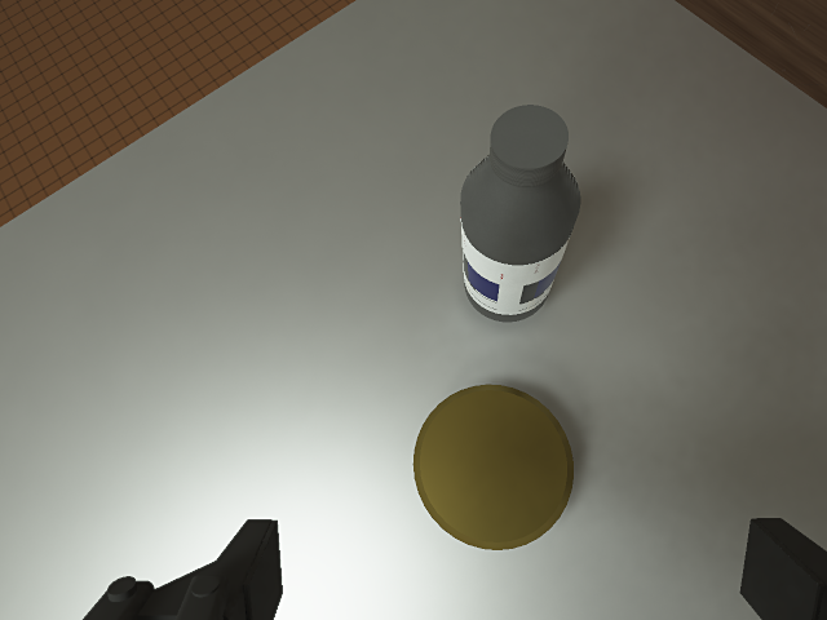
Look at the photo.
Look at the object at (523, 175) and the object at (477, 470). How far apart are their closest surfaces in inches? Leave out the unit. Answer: 1.9
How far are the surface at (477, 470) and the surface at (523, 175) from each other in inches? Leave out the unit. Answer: 6.1
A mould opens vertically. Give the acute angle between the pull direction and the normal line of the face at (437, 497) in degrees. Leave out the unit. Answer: 1
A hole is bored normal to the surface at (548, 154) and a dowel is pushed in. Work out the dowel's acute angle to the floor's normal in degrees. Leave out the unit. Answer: 1
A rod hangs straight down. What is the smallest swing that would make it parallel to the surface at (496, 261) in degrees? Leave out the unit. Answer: 0
